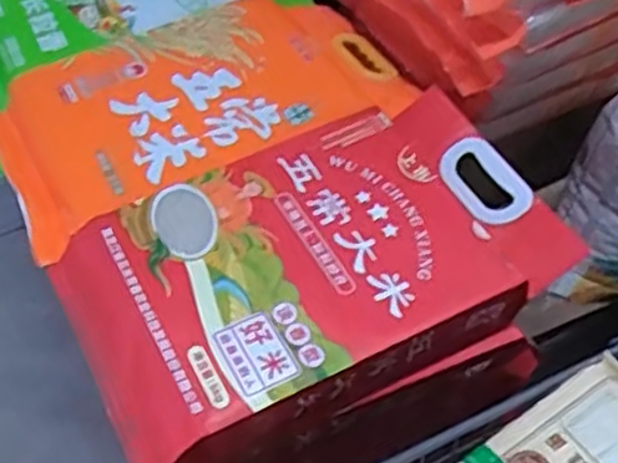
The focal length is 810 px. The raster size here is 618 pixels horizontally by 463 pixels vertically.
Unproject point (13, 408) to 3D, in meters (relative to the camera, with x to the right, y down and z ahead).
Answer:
(-0.574, 0.345, 1.535)

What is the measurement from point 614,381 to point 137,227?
1.375 feet

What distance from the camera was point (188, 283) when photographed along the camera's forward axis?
72.6 centimetres

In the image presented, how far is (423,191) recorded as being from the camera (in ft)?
2.631

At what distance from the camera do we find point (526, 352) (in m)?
0.840

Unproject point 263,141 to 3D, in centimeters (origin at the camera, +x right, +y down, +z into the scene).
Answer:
(-4.8, -9.4, 84.5)

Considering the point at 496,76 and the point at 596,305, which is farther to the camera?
the point at 596,305

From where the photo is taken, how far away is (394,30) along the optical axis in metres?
0.980

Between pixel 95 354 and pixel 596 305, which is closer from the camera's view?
pixel 95 354

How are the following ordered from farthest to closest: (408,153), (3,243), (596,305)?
(3,243), (596,305), (408,153)

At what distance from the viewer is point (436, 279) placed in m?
0.732

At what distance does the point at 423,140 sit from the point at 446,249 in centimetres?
14.6

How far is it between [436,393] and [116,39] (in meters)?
0.552

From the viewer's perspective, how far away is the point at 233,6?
1009mm

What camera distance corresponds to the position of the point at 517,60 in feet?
2.831

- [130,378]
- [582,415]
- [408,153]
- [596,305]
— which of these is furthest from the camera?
[596,305]

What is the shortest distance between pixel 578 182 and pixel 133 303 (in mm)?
605

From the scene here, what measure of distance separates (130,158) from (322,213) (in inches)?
8.38

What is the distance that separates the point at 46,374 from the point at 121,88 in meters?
0.823

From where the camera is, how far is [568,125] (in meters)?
1.111

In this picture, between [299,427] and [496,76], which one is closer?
[299,427]

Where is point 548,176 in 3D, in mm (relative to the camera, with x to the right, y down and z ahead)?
(334, -79, 1182)

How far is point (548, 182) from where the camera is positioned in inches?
47.03
